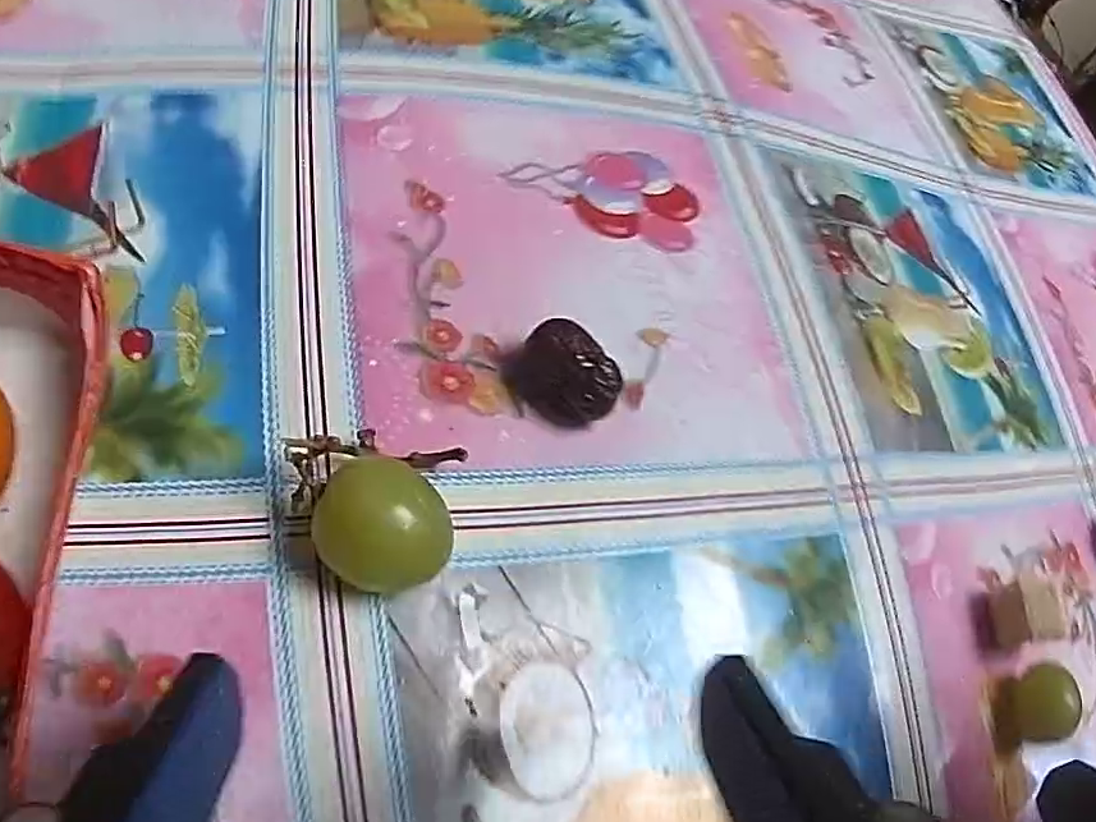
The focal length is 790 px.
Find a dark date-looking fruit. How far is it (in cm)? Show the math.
Location: (560, 373)
Edge pixels: (525, 340), (602, 417)
Apparent span = √((602 - 525)² + (417 - 340)²) = 109 px
Actual span ≈ 2.5 cm
Depth = focal length × actual span / apparent span = 790 × 2.5 / 109 = 18.1 cm
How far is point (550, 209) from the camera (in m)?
0.217
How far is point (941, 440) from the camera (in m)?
0.226
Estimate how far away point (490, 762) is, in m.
0.154
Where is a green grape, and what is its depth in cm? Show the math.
Location: (384, 523)
Edge pixels: (324, 491), (443, 563)
Apparent span = √((443 - 324)² + (563 - 491)²) = 139 px
Actual span ≈ 2.7 cm
Depth = focal length × actual span / apparent span = 790 × 2.7 / 139 = 15.3 cm
